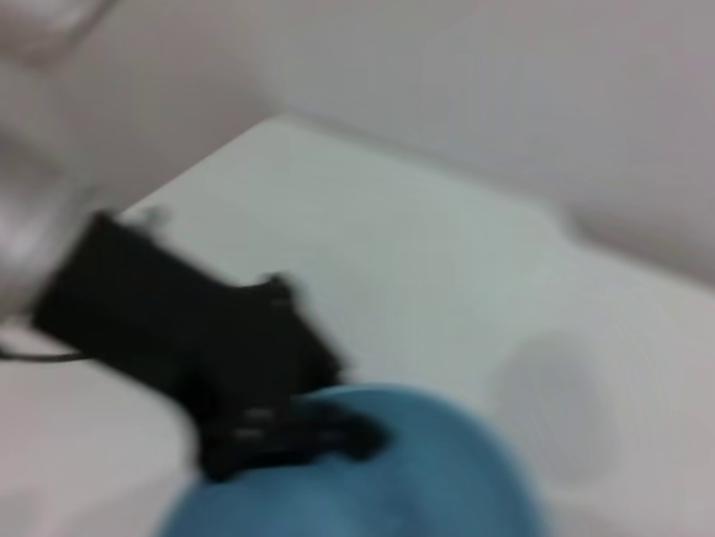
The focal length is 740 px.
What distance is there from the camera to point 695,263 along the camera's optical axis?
1.512 feet

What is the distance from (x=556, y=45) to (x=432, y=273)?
0.17m

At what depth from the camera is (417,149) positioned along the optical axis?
25.21 inches

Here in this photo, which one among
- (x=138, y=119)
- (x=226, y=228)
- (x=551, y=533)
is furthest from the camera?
(x=138, y=119)

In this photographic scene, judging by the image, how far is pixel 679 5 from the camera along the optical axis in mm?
360

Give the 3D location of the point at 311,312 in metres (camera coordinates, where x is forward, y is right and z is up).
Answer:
(0.530, -0.033, -0.032)

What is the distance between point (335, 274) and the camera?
554mm

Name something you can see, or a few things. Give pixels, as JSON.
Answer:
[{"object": "blue bowl", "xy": [443, 495]}]

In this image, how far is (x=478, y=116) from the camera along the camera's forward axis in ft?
1.85

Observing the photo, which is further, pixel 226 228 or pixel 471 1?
pixel 226 228

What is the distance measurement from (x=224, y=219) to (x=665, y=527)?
0.45m

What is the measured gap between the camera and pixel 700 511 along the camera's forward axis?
33.5 centimetres

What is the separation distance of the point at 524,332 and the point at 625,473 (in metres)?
0.11

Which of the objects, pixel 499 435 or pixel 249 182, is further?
pixel 249 182

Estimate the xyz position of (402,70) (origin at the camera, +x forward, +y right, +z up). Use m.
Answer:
(0.598, 0.036, 0.158)

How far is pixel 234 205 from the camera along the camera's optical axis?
0.68 metres

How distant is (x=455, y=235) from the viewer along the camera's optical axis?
53.8 cm

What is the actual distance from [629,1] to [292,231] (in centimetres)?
32.0
